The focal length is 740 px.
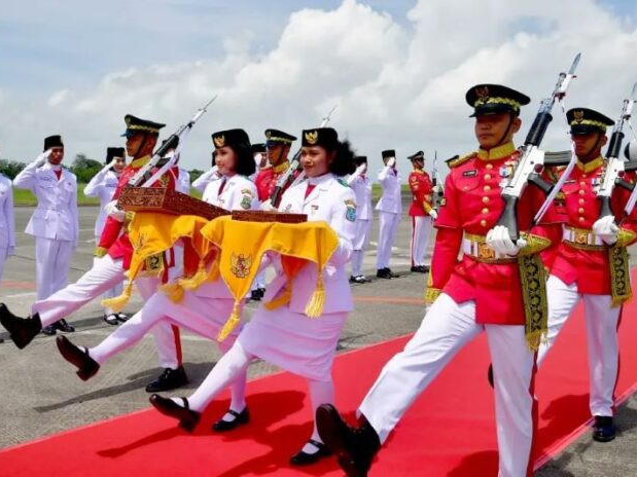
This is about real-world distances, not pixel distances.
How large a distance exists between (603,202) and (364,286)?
6.99 m

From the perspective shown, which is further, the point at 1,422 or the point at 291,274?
the point at 1,422

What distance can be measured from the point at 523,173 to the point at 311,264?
124cm

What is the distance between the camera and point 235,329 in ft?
15.7

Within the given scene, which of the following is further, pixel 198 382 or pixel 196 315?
pixel 198 382

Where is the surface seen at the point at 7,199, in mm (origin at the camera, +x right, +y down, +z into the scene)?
(-3132, -389, 7471)

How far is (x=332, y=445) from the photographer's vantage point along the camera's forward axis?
123 inches

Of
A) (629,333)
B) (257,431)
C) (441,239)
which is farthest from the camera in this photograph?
(629,333)

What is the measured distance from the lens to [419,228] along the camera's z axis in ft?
43.3

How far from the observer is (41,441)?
14.0 ft

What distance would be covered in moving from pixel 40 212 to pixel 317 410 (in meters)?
5.63

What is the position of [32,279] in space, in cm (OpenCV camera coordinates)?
(-464, 66, 1203)

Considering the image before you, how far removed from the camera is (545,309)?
3.48 meters

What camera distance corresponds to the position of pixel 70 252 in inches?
319

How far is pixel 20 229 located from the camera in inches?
920

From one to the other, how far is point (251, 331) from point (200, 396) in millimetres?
438

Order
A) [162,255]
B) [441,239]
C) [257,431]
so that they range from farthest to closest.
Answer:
[162,255] > [257,431] > [441,239]

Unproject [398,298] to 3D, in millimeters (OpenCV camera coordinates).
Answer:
(1097, 823, 10132)

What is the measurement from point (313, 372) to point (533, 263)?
51.1 inches

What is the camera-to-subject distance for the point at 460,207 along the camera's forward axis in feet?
11.9

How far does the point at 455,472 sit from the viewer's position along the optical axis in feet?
12.8

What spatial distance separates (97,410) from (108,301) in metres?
0.73
